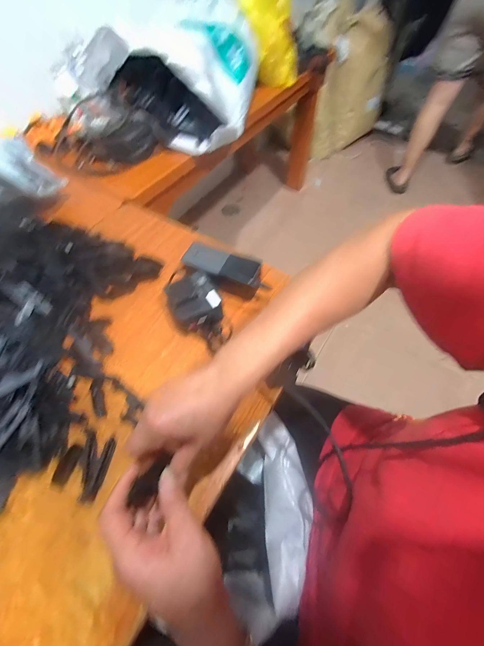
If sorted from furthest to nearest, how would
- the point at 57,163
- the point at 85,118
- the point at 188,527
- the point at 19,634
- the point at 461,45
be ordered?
the point at 461,45, the point at 85,118, the point at 57,163, the point at 19,634, the point at 188,527

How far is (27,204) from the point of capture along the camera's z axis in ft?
2.10

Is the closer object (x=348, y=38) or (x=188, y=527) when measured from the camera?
(x=188, y=527)

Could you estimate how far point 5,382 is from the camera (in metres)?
0.37

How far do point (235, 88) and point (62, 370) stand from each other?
31.55 inches

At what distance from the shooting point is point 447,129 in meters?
1.97

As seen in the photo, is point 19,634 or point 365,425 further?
point 365,425

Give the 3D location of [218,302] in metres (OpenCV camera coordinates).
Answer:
(-0.036, -0.031, 0.433)

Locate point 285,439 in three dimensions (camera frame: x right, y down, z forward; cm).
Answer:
(7.1, 18.8, 46.5)

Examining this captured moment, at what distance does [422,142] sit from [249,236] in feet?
3.33

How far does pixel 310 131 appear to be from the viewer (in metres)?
1.63

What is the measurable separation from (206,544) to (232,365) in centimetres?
15.1

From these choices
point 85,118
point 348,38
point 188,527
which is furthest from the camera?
point 348,38

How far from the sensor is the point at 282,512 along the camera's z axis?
1.345 ft

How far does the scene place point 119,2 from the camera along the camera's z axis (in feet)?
4.86

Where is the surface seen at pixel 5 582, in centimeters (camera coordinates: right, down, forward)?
(-24.9, 27.2, 30.1)

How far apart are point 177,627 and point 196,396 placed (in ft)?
0.55

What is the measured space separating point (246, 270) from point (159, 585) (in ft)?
1.27

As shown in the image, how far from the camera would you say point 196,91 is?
69.6 cm

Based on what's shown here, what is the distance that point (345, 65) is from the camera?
1.56 metres

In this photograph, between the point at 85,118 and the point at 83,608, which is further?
the point at 85,118

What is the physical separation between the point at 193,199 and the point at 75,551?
1560 millimetres

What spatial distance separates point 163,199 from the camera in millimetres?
842
